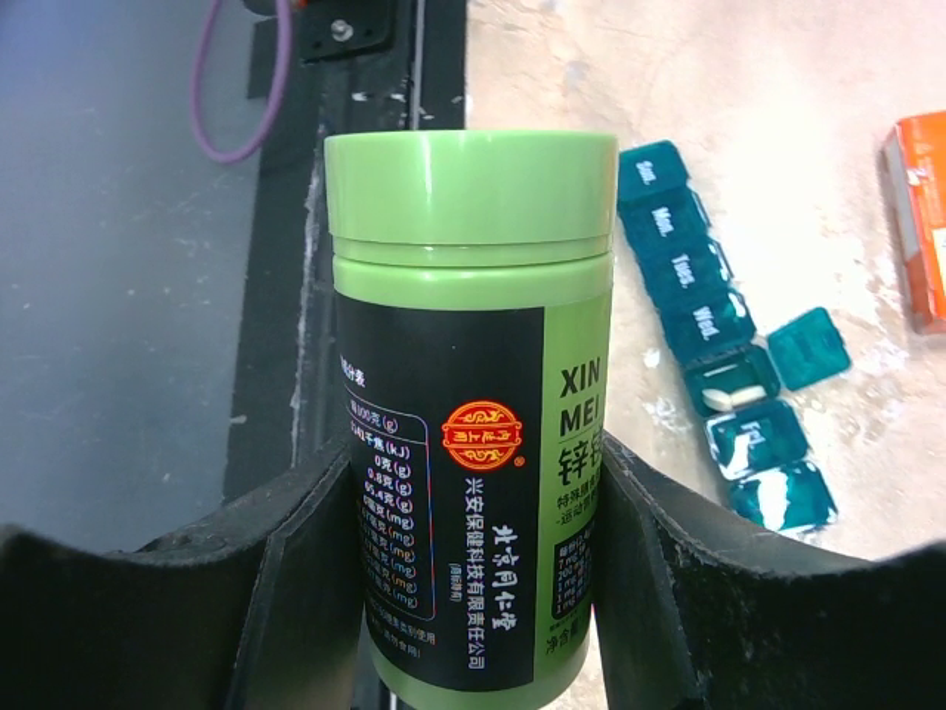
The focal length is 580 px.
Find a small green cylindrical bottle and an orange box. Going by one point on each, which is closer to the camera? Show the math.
Small green cylindrical bottle: at (475, 262), depth ≈ 8.1 cm
Orange box: at (914, 148), depth ≈ 26.3 cm
Comparison: 8.1 < 26.3
Closer: small green cylindrical bottle
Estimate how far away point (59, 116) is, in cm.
48.0
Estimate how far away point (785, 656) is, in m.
0.054
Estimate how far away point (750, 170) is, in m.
0.308
